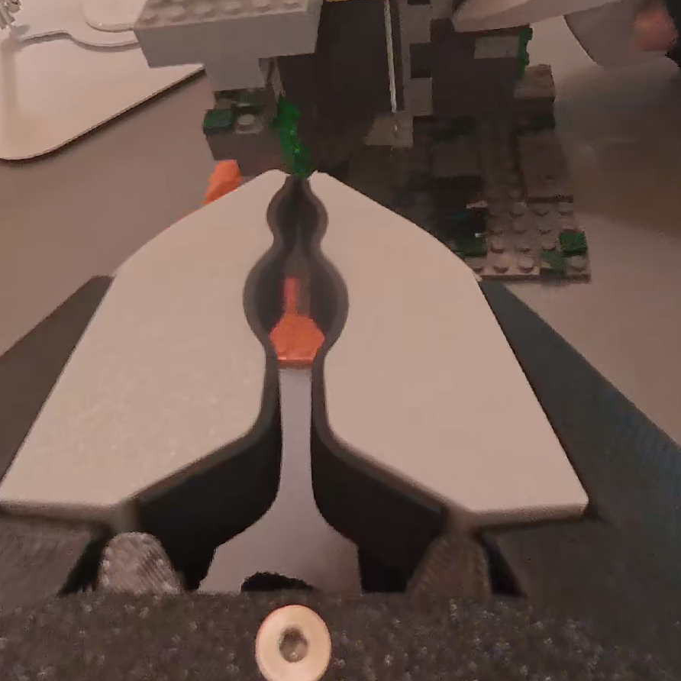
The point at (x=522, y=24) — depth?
Approx. 0.191 meters
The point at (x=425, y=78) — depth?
Approx. 0.222 meters
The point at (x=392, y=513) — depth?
Approx. 0.073 meters
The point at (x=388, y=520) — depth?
Approx. 0.074 meters
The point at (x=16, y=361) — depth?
Approx. 0.079 meters
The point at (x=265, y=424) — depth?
Approx. 0.075 meters
